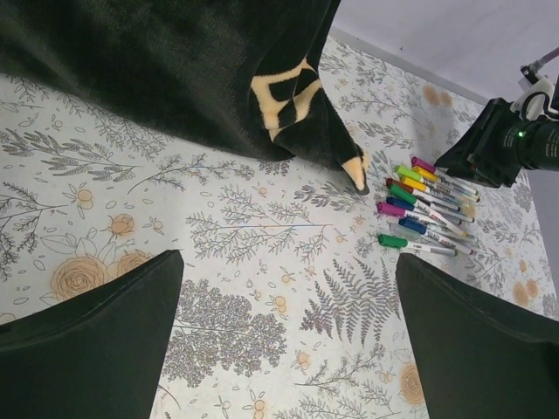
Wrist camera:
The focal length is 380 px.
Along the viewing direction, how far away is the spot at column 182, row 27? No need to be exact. About 0.28 metres.
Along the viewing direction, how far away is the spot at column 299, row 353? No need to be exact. About 0.37 metres.
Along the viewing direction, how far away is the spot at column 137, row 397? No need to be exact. About 0.11 metres.
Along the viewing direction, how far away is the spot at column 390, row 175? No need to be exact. About 0.51 metres.
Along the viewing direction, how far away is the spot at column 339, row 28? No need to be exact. About 0.56 metres.
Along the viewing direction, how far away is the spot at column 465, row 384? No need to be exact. About 0.09 metres.
